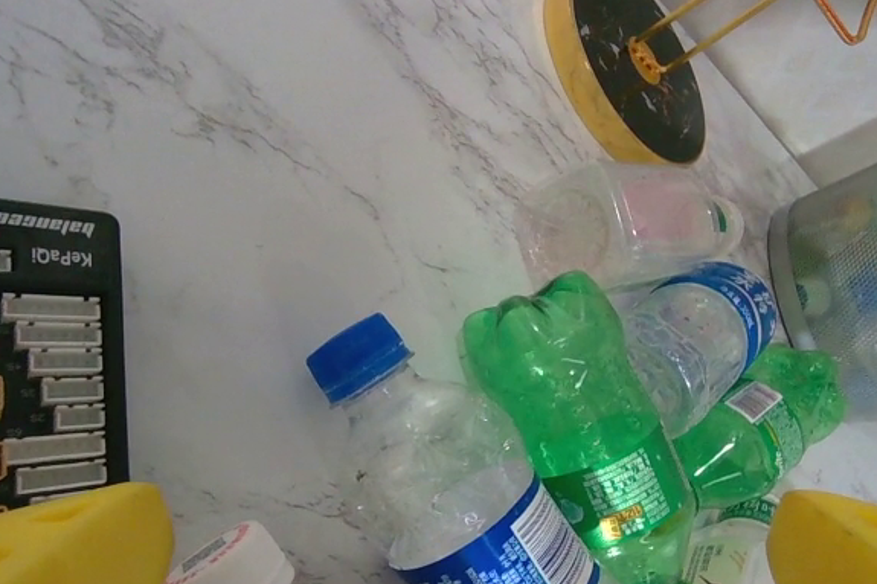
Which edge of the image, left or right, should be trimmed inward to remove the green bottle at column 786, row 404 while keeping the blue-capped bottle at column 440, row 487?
Right

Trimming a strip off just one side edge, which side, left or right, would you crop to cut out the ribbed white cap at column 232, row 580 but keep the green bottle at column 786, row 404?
Left

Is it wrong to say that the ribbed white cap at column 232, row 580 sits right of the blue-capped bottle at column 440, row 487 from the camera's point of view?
Yes

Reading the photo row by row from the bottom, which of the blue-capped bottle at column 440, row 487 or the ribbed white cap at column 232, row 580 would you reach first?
The ribbed white cap

